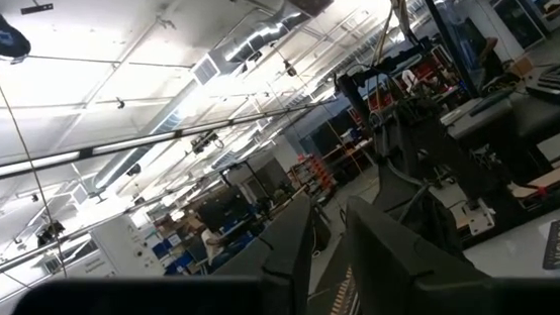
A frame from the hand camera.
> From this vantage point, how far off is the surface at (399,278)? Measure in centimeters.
6.1 cm or so.
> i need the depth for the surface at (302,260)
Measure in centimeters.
Close to 6.8 cm.
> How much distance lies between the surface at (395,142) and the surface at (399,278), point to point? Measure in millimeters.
The distance is about 324 mm.
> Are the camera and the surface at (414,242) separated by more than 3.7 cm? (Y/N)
Y
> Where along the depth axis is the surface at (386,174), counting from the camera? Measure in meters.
Somewhere near 0.335 m.
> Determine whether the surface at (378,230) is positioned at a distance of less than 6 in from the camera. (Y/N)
Y
